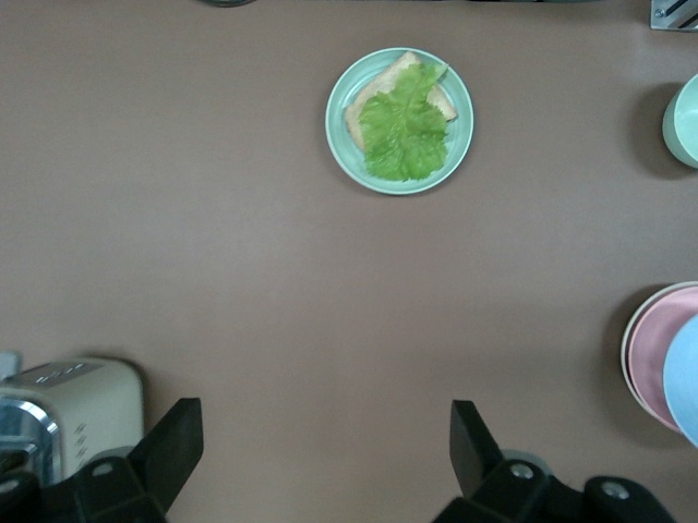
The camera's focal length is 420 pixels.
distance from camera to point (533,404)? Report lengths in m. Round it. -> Estimated at 0.59 metres.
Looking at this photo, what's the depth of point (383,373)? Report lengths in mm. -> Around 594 millimetres.
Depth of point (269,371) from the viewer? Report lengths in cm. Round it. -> Roughly 60 centimetres from the viewpoint.
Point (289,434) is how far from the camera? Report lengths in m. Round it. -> 0.60 metres from the camera.
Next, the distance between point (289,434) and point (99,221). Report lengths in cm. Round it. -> I get 41 centimetres.
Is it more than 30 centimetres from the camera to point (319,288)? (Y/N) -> Y
